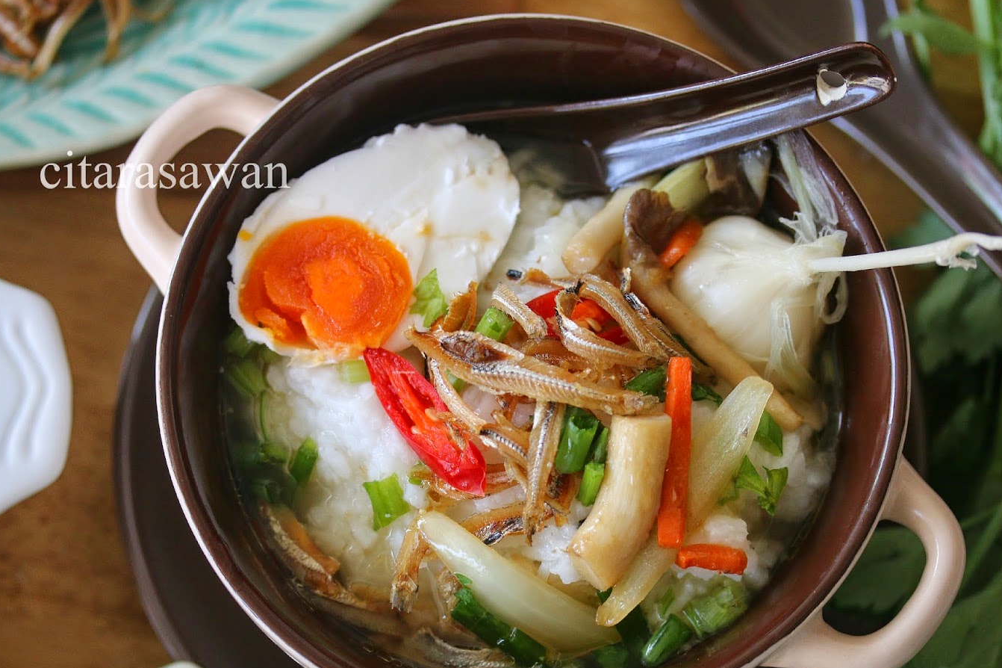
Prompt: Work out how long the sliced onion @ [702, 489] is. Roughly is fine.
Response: 5 cm

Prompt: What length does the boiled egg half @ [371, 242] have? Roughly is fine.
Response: 6 cm

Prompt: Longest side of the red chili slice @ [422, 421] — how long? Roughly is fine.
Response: 4 cm

